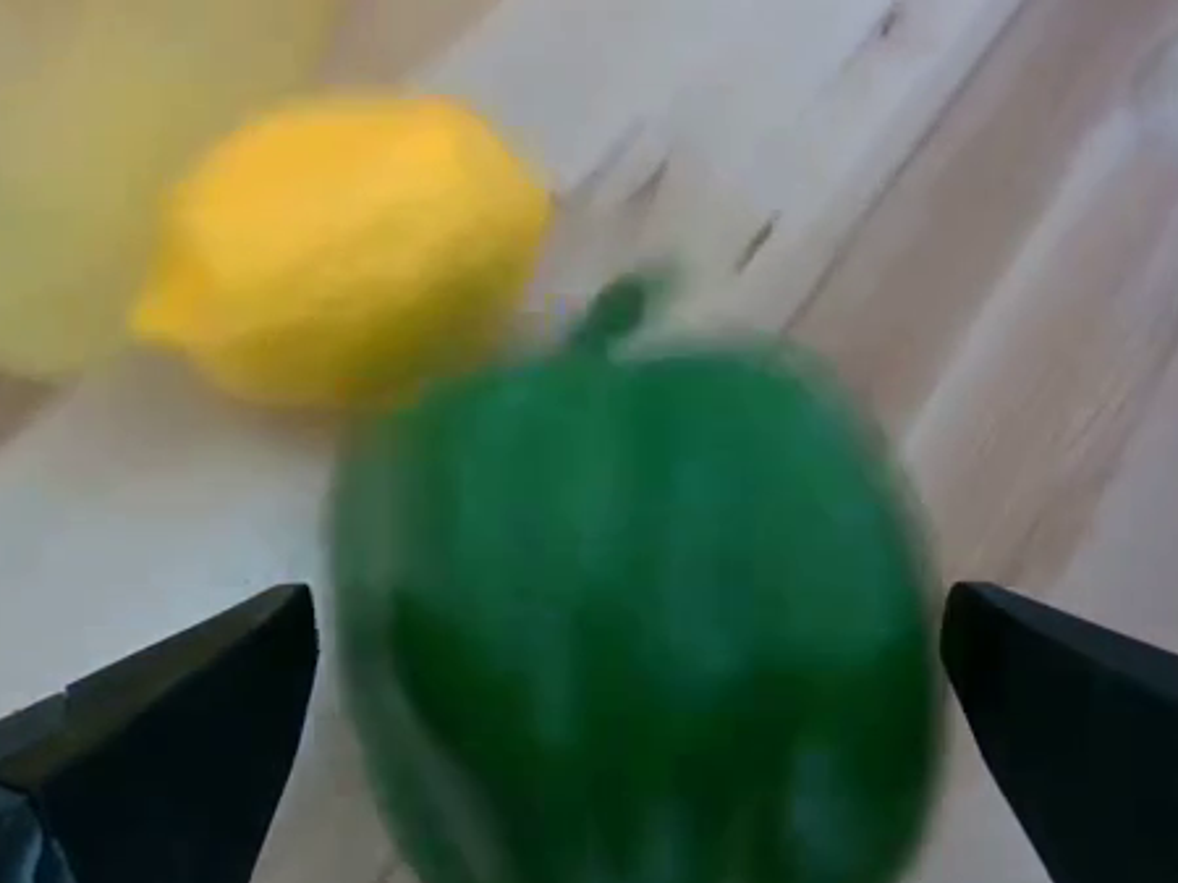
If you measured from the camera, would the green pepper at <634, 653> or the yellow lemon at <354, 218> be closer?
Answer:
green pepper
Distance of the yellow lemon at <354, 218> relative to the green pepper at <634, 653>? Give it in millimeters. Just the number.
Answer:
77
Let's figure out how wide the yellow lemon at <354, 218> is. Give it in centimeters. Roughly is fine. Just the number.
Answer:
6
